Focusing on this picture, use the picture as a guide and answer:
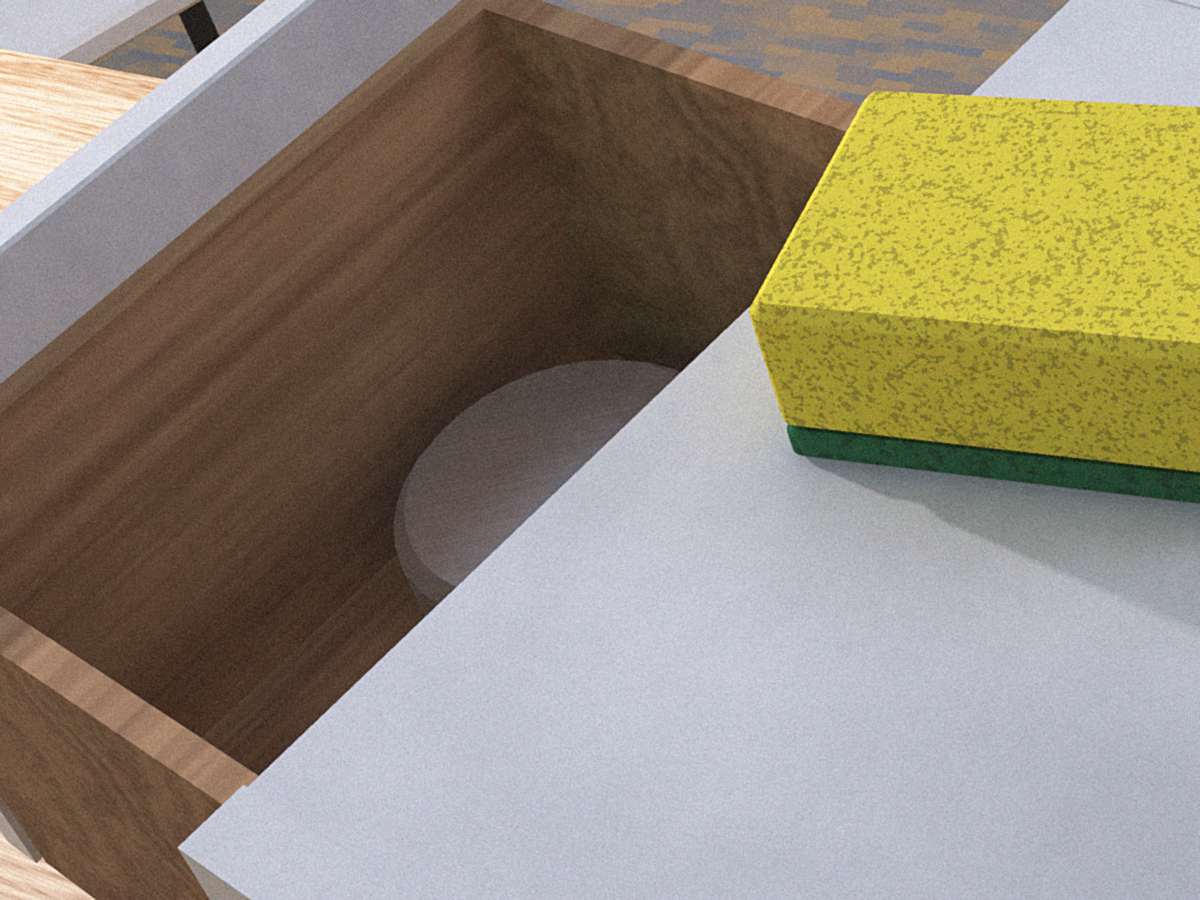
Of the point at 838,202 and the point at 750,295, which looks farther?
the point at 750,295

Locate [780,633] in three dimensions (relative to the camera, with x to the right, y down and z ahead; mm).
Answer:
(27, 28, 412)

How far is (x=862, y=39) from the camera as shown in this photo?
8.732 feet

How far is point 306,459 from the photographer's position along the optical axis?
64.7 centimetres

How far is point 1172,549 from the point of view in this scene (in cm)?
40.2

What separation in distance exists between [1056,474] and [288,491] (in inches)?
10.74

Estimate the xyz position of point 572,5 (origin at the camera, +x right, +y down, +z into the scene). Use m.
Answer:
(-0.029, -0.466, 2.847)

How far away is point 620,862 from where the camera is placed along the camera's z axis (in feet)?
1.276

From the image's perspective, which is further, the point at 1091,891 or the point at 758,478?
the point at 758,478

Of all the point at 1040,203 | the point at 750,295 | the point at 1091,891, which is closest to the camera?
the point at 1091,891

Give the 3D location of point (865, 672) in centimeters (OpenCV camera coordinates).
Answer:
(3.9, 3.3, 40.2)

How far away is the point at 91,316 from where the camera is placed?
0.594 m

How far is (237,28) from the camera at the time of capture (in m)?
0.611

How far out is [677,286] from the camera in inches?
26.10

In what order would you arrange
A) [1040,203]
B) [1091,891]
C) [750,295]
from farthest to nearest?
[750,295] → [1040,203] → [1091,891]

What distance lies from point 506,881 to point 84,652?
24.9 centimetres

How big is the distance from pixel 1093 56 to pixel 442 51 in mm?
191

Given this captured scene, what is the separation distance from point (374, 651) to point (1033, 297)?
0.292 m

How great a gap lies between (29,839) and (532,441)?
5.91 inches

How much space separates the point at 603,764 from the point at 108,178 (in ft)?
0.781

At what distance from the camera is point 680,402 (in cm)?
45.5

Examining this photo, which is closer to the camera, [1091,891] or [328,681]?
[1091,891]

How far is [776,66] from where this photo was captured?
266.9 centimetres
